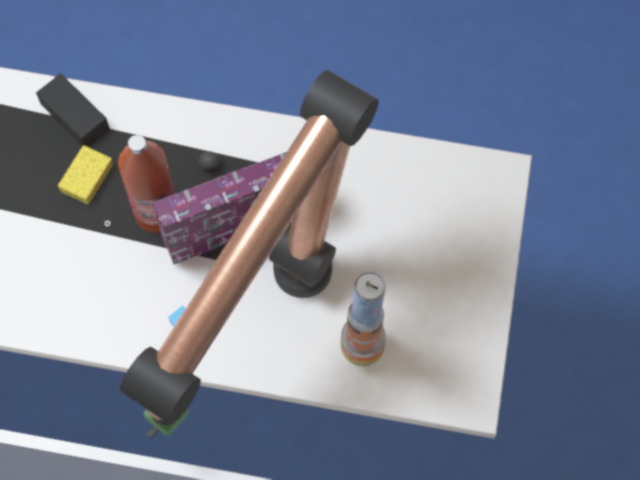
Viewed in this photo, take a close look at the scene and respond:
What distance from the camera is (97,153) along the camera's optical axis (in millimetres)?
2483

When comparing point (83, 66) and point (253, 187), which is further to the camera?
point (83, 66)

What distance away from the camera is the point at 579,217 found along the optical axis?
3.430 meters

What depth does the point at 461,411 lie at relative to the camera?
2321mm

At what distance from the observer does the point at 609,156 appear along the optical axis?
350.4 cm

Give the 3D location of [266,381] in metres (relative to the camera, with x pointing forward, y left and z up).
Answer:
(2.340, 0.102, -0.271)

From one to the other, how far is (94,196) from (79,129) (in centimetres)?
13.9

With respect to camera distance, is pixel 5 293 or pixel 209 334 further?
pixel 5 293

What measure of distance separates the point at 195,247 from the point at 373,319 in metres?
0.434

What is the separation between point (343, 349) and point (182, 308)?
321 mm

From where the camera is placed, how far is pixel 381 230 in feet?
8.077

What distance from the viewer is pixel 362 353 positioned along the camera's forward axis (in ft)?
7.514

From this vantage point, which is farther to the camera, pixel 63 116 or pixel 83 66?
pixel 83 66

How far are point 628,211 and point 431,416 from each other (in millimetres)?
1364

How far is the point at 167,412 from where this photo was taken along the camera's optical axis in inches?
76.17

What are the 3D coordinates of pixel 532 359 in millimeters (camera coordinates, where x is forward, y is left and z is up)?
(3271, -568, -319)

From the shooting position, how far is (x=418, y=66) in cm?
361.1
